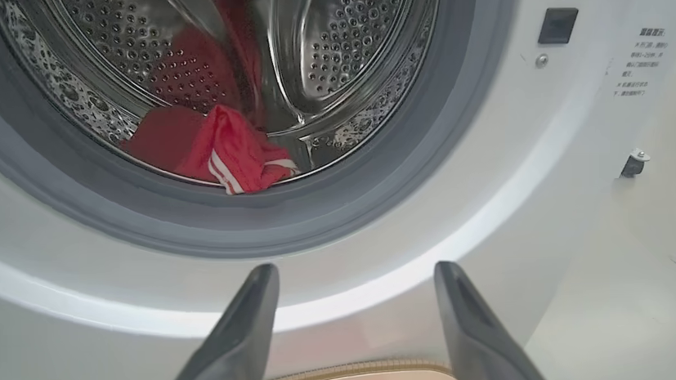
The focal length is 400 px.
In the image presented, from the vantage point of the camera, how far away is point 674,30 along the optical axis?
23.0 cm

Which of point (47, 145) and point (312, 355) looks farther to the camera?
point (312, 355)

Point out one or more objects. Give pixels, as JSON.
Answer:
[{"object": "drum", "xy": [349, 15]}]

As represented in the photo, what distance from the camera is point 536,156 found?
27.6cm

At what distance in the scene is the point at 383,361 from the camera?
39.4cm

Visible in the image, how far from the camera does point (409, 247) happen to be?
315 millimetres

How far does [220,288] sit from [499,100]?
0.240 meters

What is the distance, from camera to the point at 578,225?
1.038ft

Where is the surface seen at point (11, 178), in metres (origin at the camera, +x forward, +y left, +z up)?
(0.225, 0.182, 0.006)

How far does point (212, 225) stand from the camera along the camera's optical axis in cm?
27.1

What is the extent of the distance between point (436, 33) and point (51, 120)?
239 mm

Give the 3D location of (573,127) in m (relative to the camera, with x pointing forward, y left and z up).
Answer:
(0.260, -0.154, 0.041)

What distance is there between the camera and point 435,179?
28.1 cm

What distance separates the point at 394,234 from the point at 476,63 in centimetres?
13.4

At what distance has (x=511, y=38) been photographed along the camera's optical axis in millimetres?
233

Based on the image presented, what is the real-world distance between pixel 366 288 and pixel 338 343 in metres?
0.071
